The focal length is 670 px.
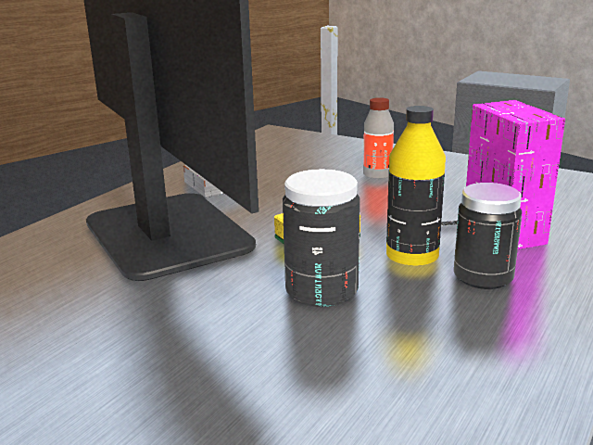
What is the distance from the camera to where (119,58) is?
79.4 centimetres

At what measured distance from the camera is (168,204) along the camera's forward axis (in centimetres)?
96.2

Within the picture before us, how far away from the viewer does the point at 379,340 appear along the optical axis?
65.1cm

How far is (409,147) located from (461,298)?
0.572ft

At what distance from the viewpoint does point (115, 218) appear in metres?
0.92

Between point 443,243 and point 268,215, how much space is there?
0.810 ft

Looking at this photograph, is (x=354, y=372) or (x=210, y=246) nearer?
(x=354, y=372)

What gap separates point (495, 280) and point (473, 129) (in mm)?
218

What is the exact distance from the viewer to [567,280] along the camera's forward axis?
29.57 inches

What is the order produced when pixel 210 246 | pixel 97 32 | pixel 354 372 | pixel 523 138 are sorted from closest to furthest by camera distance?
pixel 354 372 < pixel 523 138 < pixel 210 246 < pixel 97 32

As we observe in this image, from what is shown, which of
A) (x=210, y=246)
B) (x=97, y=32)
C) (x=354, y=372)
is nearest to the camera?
(x=354, y=372)

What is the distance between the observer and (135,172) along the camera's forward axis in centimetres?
84.5

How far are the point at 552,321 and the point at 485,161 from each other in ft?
0.77

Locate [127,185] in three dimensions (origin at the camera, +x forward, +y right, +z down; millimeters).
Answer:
(1065, -267, -58)

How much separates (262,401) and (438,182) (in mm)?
333

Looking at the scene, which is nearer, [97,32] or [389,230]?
[389,230]

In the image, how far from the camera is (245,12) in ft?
1.80

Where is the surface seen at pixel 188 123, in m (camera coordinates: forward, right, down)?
(0.714, -0.114, -0.104)

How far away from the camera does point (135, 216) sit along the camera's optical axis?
0.92m

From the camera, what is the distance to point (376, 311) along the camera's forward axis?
2.294ft

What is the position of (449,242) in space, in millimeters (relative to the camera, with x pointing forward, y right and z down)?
(848, 194, 25)

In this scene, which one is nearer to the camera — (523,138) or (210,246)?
(523,138)

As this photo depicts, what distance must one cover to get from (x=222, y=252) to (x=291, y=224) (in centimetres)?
15.9
